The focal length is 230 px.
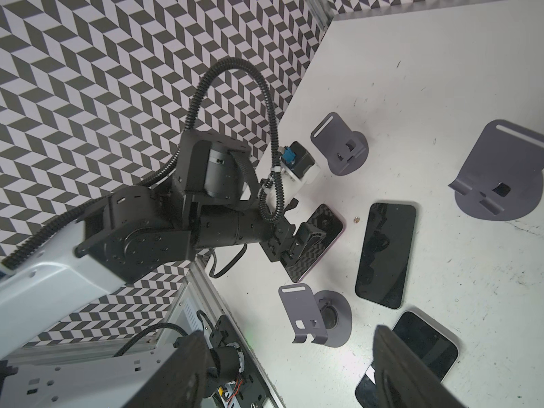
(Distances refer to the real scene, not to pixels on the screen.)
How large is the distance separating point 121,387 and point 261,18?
0.71 metres

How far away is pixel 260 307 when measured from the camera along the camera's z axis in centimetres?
47.5

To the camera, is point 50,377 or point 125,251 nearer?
point 125,251

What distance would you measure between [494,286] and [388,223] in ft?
0.46

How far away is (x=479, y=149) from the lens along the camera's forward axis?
9.18 inches

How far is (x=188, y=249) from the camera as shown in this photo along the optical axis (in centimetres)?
24.2

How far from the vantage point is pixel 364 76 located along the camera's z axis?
0.47 metres

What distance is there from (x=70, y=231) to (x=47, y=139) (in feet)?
1.10

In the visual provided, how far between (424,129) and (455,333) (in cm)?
28.1

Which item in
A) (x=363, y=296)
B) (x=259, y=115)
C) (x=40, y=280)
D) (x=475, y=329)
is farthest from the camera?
(x=259, y=115)

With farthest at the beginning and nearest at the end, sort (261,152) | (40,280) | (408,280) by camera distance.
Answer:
(261,152)
(408,280)
(40,280)

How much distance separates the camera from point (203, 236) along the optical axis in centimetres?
25.5

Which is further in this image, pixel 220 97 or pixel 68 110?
pixel 220 97

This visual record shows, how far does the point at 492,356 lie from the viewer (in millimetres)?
237

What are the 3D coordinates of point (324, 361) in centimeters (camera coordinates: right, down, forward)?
(8.6, 24.4, 35.8)

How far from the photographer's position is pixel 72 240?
0.20 meters

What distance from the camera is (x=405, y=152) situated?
0.37 meters

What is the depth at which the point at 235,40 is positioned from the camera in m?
0.55

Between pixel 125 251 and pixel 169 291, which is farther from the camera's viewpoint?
pixel 169 291

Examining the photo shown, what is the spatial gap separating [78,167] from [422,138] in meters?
0.63

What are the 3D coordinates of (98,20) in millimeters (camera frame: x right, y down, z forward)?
(-288, -285, 406)

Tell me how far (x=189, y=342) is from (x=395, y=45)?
564 millimetres

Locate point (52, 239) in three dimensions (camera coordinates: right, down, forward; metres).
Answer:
(-0.194, 0.030, 0.208)
